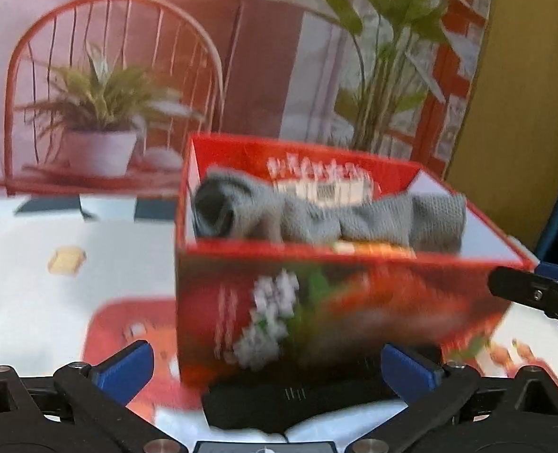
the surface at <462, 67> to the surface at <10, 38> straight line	34.1 inches
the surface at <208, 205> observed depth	10.3 inches
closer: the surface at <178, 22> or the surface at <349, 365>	the surface at <349, 365>
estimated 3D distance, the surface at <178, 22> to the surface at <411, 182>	17.3 inches
